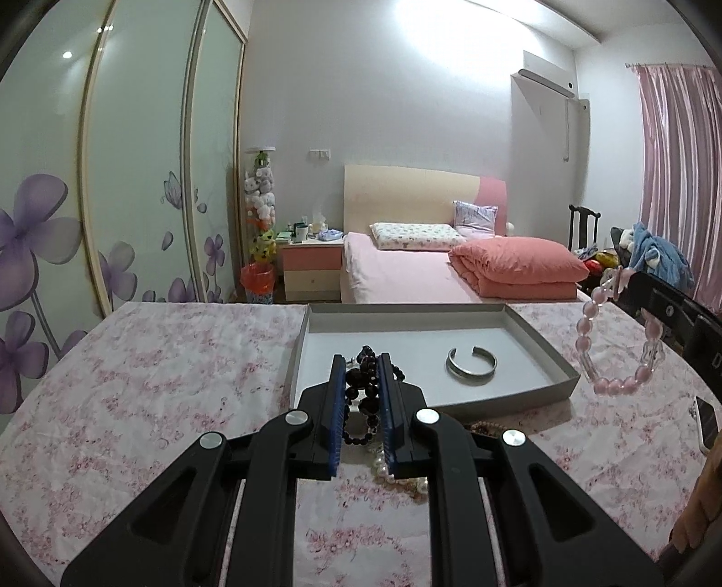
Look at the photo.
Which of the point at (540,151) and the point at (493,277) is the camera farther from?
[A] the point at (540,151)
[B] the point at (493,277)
A

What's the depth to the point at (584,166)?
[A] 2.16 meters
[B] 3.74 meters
A

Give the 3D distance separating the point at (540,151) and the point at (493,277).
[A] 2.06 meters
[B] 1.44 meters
A

